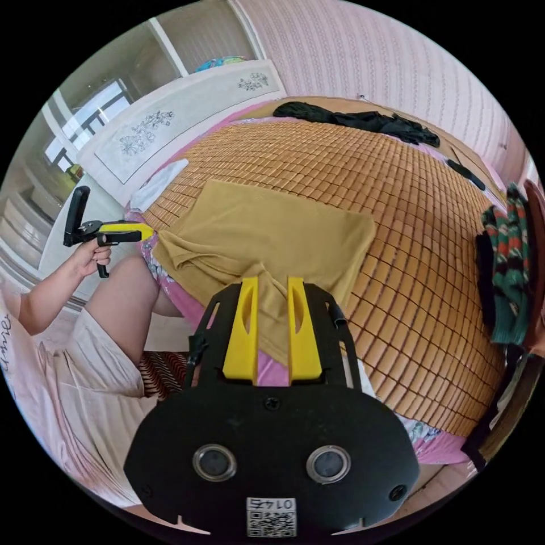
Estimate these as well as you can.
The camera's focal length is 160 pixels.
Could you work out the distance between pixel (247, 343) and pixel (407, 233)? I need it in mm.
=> 348 millimeters
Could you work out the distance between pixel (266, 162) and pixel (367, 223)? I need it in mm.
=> 369 millimeters
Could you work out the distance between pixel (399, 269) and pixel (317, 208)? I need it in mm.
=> 197 millimeters
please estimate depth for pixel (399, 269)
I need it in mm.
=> 220 millimeters
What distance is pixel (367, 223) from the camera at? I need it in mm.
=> 246 millimeters
